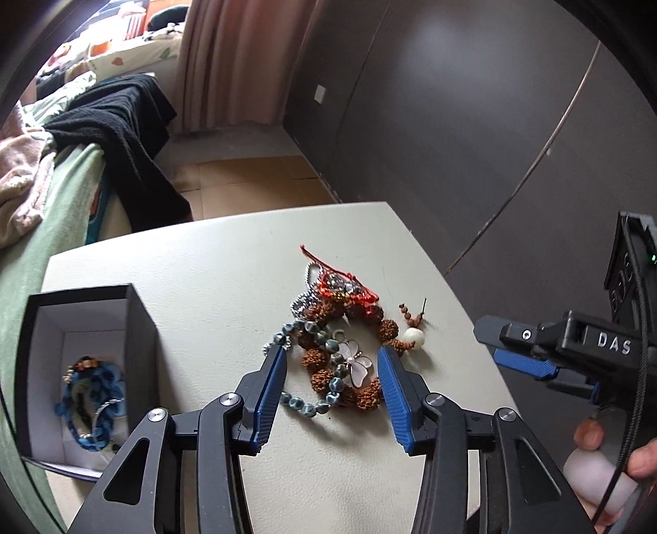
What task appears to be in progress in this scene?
Sorting bracelets into a box
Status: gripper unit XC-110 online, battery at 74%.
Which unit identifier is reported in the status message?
XC-110
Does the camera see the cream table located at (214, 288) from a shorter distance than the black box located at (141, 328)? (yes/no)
No
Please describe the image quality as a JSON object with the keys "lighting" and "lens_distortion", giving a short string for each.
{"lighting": "indoor, moderately bright", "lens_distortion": "wide-angle, fisheye-like"}
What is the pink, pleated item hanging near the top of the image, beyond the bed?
A curtain
